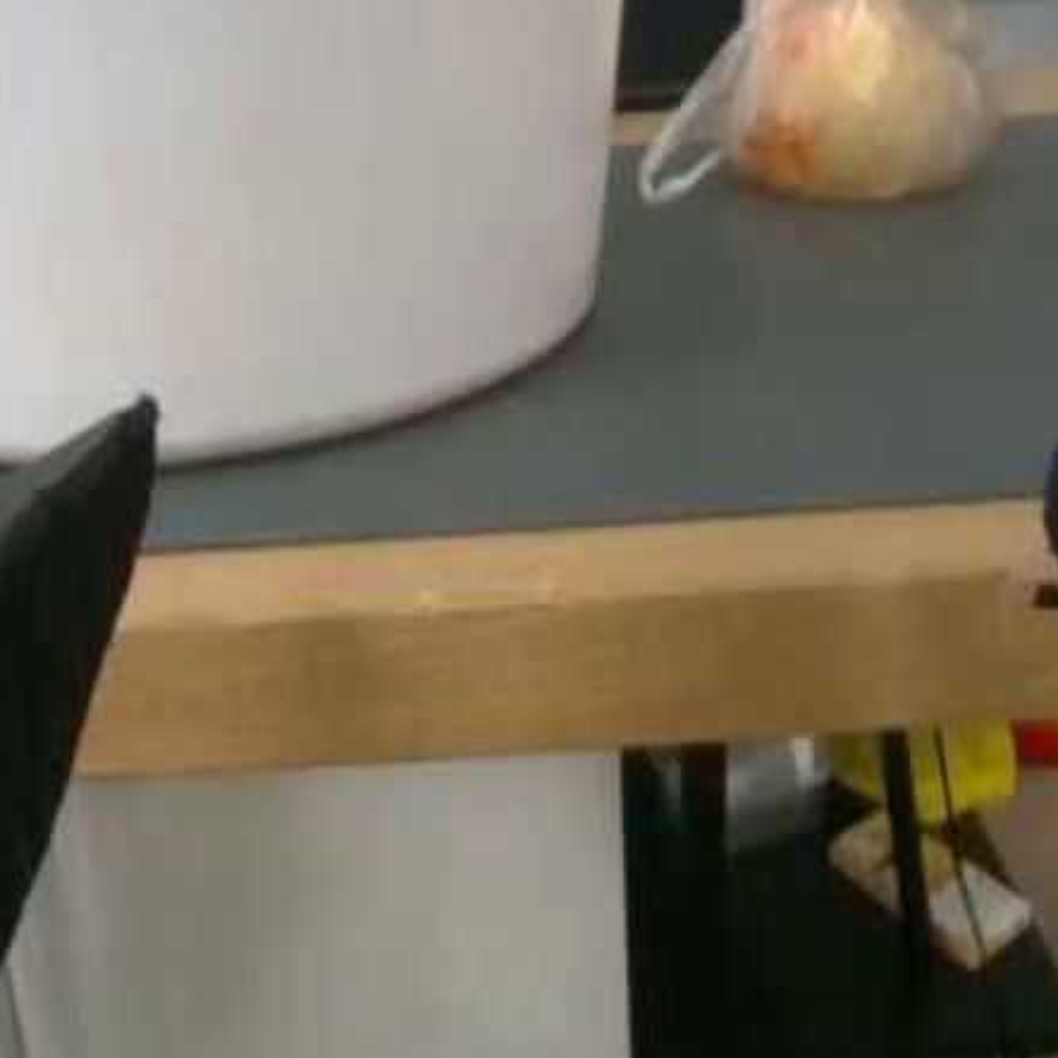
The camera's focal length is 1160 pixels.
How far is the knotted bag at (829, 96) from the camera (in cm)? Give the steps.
Real size ≈ 9.3 cm
Edge pixels: (727, 39), (966, 173)
Size in pixels = √((966 - 727)² + (173 - 39)²) = 274 px
Depth = focal length × real size / size in pixels = 1160 × 9.3 / 274 = 39.4 cm
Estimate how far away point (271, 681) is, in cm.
19.1
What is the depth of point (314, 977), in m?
1.044
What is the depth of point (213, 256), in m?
0.216
